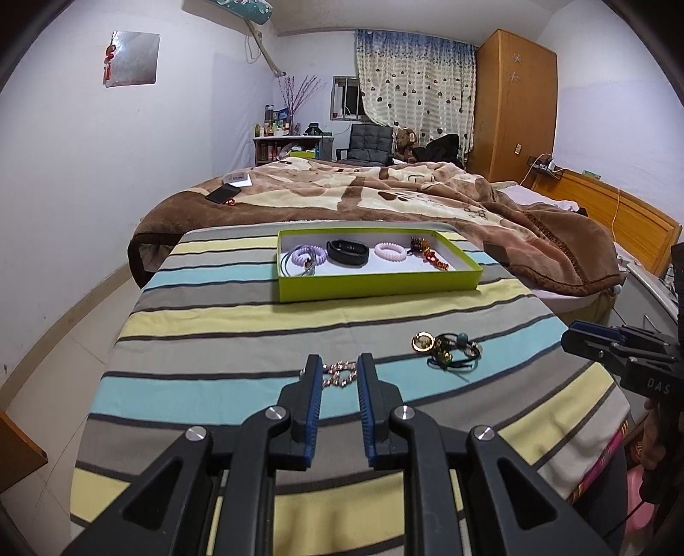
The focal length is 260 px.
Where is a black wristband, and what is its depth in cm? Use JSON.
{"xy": [350, 253], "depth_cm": 36.9}
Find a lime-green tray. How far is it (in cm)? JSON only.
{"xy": [359, 284], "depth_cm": 30.1}
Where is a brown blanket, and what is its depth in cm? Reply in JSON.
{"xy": [281, 196], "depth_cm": 89.2}
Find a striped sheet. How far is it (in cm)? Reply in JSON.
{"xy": [207, 348], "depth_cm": 22.8}
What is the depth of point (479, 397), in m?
0.196
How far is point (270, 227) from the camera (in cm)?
48.9
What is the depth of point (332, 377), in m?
0.215
